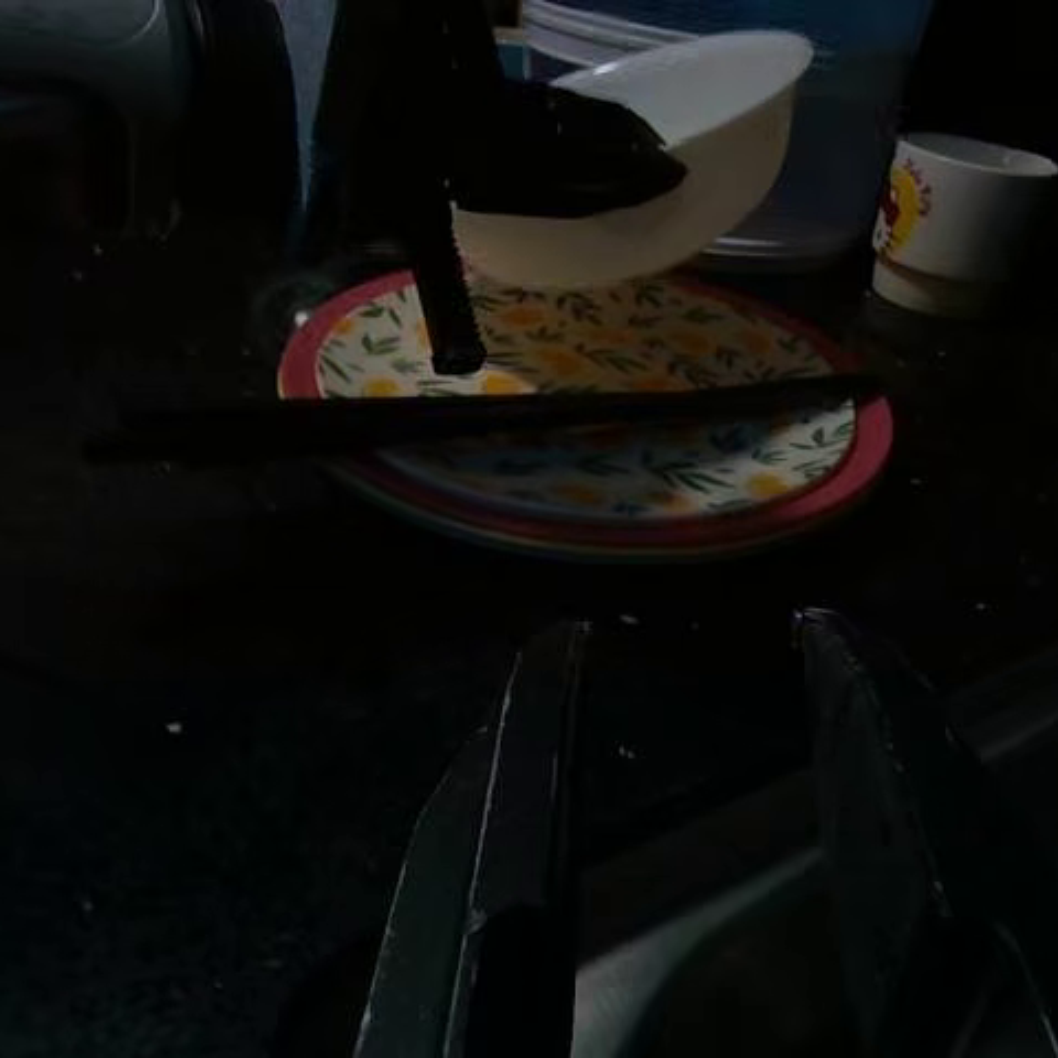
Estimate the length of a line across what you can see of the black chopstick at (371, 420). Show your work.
Physical size: about 25.2 cm
Opposite edges: (84, 446), (868, 376)
Size in the image = sqrt((868 - 84)^2 + (446 - 376)^2) = 787 px
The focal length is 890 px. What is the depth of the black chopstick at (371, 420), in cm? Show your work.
Distance = focal length * physical size / size in the image = 890 * 25.2 / 787 = 28.5 cm
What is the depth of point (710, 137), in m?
0.27
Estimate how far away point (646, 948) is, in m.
0.20
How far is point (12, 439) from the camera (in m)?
0.28
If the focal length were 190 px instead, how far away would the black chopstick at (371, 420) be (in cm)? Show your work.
Distance = focal length * physical size / size in the image = 190 * 25.2 / 787 = 6.1 cm
